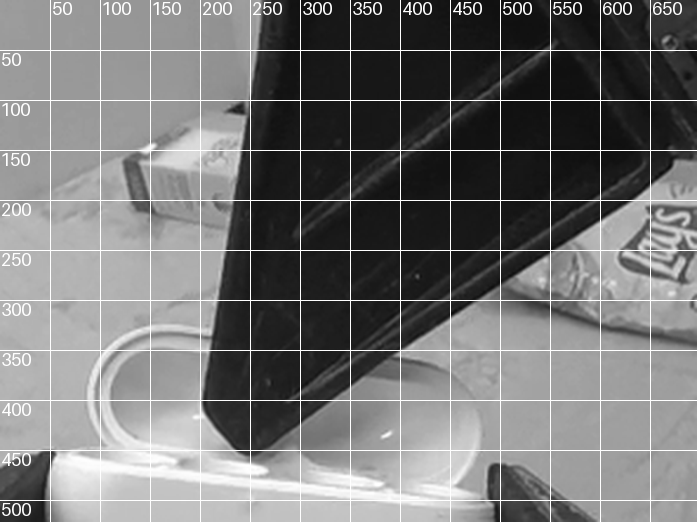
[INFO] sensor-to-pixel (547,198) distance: 13.8 centimeters
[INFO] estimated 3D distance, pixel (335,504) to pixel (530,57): 6.8 centimeters
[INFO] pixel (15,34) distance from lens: 77.0 centimeters
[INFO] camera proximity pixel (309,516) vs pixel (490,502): pixel (309,516)
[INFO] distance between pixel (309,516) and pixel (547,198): 5.8 centimeters
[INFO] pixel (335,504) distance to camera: 12.4 centimeters
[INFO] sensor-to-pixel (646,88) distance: 12.7 centimeters
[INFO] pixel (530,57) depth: 13.1 centimeters
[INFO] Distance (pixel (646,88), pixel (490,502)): 6.6 centimeters
